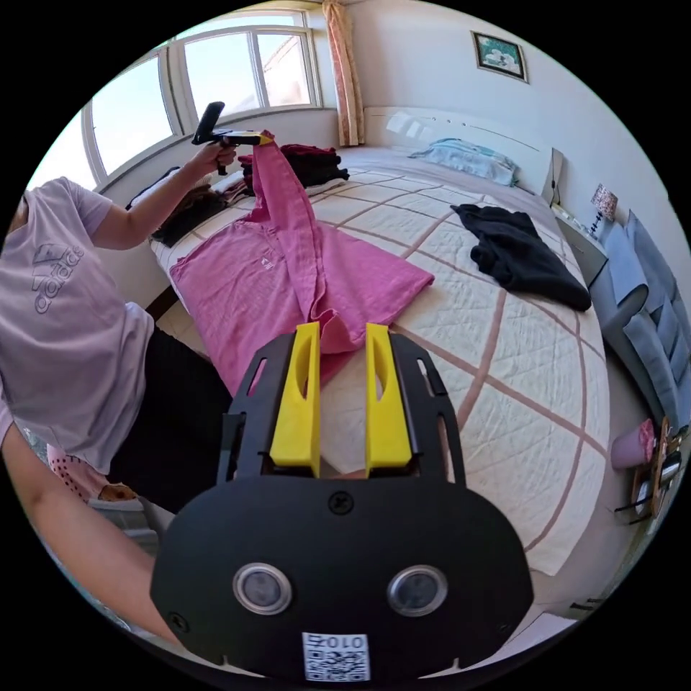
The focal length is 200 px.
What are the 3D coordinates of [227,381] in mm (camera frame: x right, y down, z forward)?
(-165, 42, 252)

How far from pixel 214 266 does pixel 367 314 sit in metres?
0.37

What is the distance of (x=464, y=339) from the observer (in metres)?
0.23

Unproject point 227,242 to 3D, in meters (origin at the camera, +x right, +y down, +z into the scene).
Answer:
(-0.298, -0.275, 0.411)

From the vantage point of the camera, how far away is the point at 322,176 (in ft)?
1.75

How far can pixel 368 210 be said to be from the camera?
0.46 meters

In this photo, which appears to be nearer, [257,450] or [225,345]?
[257,450]

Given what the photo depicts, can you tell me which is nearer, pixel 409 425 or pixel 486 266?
pixel 409 425

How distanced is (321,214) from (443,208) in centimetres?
37.1

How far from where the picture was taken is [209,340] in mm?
287

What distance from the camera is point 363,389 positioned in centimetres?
21.5

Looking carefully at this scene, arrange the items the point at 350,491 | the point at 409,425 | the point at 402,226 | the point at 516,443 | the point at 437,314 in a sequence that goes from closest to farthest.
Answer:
1. the point at 350,491
2. the point at 409,425
3. the point at 516,443
4. the point at 437,314
5. the point at 402,226

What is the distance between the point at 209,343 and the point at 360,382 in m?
0.25

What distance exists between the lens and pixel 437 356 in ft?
0.72

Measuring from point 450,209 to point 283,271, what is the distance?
1.789ft

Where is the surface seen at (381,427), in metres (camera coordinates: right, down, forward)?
(0.013, 0.027, 0.069)

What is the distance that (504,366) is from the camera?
20.3 cm

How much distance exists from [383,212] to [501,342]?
0.43m

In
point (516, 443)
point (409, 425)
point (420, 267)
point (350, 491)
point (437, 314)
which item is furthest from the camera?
point (420, 267)

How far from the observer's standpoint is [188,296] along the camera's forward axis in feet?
1.14

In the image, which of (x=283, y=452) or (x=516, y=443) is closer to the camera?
(x=283, y=452)

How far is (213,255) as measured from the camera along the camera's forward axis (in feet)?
1.29

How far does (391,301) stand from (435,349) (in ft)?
0.27
